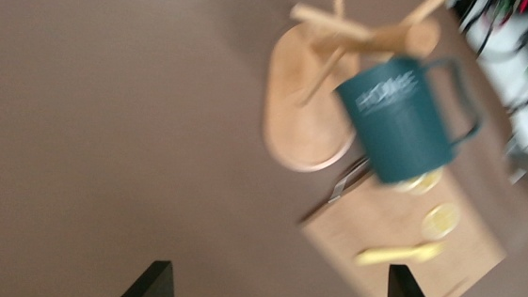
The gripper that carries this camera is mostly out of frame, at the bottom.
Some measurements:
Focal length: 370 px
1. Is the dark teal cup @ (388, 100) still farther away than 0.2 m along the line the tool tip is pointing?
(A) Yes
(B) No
(B) No
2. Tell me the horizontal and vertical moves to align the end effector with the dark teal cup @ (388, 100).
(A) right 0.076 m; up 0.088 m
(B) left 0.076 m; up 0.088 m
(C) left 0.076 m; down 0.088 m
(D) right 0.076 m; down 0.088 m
(A) right 0.076 m; up 0.088 m
